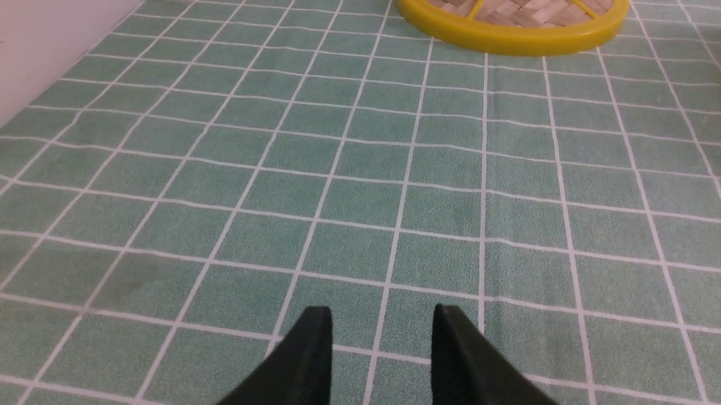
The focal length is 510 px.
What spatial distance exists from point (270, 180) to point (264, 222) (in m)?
0.038

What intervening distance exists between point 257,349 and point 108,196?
0.505ft

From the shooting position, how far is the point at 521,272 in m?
0.272

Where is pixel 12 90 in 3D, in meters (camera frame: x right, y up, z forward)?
(-0.277, 0.093, 0.402)

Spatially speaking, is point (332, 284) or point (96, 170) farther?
point (96, 170)

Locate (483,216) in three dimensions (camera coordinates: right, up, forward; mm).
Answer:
(72, -5, 305)

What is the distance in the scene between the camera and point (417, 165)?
340 millimetres

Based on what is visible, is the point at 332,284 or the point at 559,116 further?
the point at 559,116

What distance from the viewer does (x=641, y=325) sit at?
0.249 m

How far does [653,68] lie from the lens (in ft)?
1.439

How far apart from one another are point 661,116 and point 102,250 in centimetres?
39.6

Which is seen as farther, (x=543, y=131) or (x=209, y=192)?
(x=543, y=131)

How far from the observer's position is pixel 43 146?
357 mm

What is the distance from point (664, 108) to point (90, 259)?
41.3cm

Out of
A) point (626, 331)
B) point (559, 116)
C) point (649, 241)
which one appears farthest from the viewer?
point (559, 116)

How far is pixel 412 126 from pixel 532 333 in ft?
0.597

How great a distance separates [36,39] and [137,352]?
1.075ft

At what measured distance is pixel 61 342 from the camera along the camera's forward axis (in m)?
0.246

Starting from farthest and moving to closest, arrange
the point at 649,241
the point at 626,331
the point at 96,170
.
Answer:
the point at 96,170 > the point at 649,241 > the point at 626,331

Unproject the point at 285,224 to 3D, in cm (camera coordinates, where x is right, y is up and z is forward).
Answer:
(-4.7, -0.9, 30.3)

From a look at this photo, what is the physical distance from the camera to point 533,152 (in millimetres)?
352

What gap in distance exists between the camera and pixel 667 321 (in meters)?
0.251

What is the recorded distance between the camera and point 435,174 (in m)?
0.333
